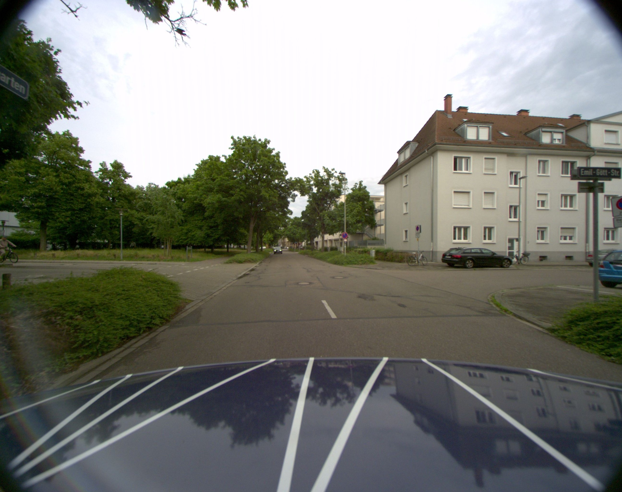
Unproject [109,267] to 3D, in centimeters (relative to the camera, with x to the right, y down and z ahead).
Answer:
(-1314, 124, 1415)

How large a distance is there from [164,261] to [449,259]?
22.4m

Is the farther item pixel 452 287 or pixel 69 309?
pixel 452 287

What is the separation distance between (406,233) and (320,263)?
10790 millimetres

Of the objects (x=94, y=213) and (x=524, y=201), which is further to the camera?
(x=94, y=213)

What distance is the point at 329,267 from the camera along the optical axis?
58.6ft

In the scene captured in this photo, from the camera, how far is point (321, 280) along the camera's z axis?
10354mm

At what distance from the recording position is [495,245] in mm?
19530

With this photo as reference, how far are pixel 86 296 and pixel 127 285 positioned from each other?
2.16 feet

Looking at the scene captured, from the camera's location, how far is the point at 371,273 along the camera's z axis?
13208 mm

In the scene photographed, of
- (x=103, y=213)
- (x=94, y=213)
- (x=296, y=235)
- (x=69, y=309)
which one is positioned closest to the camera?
(x=69, y=309)

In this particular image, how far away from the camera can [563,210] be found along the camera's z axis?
20.1m

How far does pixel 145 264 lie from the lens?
16573mm

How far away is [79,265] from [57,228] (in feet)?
71.7

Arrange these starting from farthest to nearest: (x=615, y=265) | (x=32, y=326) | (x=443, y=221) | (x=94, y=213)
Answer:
(x=94, y=213)
(x=443, y=221)
(x=615, y=265)
(x=32, y=326)

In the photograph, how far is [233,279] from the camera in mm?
10858

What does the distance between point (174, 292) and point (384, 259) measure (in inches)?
782

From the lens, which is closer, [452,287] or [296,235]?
[452,287]

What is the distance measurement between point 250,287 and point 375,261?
1606 cm

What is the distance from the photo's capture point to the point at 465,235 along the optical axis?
19.8m

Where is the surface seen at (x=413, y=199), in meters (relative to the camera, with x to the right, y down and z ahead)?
(10.55, -5.07, 22.84)

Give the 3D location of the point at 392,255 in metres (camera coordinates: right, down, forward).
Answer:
(7.57, 0.66, 20.64)

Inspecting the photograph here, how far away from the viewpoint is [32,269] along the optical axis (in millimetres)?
12242
